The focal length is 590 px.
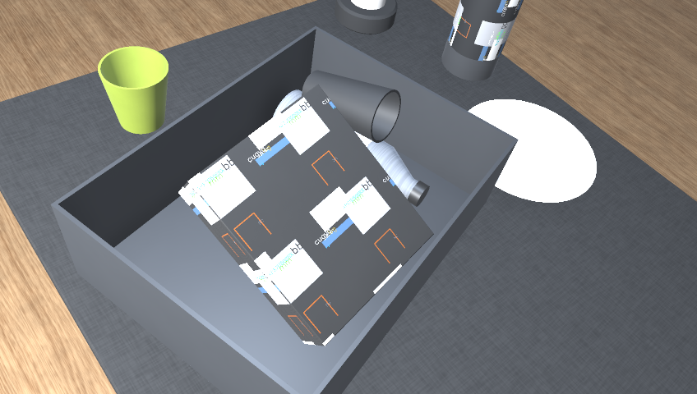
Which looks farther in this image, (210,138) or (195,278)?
(210,138)

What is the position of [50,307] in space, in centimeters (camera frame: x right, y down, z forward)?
(-69.4, 25.7, 137.8)

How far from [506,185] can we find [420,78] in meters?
0.241

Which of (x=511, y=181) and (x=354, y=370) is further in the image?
(x=511, y=181)

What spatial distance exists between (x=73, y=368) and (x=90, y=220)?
2.814 feet

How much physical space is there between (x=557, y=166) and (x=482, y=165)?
0.164 metres

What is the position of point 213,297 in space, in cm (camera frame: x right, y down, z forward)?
(-14.5, 10.8, 63.6)

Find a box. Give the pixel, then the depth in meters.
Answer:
[308, 216], 0.540 meters

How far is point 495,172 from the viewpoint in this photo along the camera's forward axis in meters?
0.674

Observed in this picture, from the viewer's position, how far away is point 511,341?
0.658 m

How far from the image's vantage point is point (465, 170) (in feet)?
2.505

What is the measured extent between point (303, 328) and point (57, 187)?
1.207 feet

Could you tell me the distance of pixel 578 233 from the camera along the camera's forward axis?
0.773 meters

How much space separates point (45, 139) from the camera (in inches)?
29.24

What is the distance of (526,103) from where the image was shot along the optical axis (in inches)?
35.00

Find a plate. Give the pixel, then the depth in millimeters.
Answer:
[540,152], 856 millimeters

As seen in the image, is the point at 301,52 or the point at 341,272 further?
the point at 301,52

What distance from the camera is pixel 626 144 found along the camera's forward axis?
2048 millimetres

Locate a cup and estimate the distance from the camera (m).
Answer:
[136,73], 0.770 m

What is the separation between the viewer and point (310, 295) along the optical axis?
0.527 m
